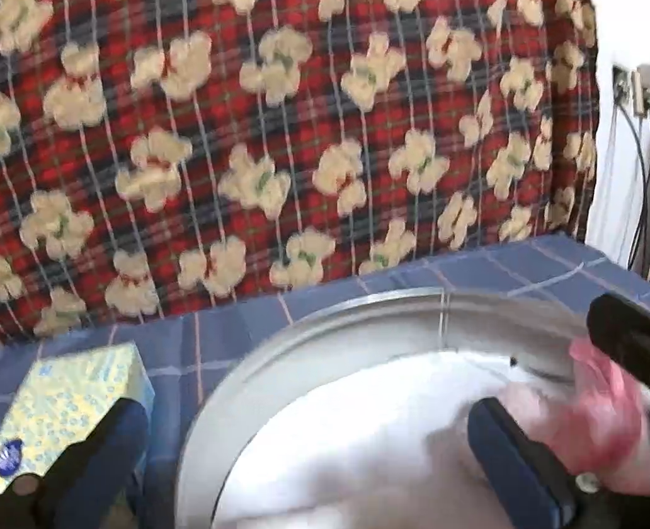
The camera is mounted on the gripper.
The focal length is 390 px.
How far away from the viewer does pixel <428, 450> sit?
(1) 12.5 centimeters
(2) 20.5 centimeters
2
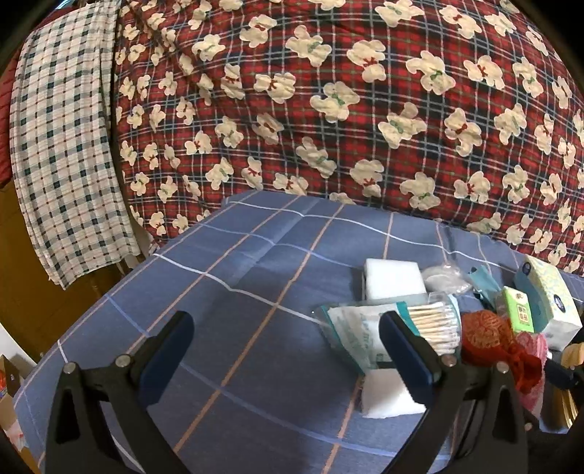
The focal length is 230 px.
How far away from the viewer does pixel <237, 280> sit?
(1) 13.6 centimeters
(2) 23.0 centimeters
2
